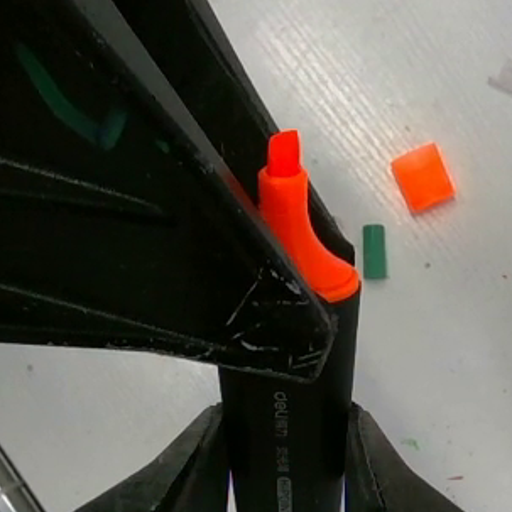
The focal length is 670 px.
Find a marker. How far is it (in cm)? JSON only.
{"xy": [284, 424], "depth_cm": 13.3}
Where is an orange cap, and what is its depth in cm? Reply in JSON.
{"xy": [328, 276], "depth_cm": 11.5}
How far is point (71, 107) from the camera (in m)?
0.091
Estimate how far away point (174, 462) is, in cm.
11.0
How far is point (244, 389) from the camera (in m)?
0.128
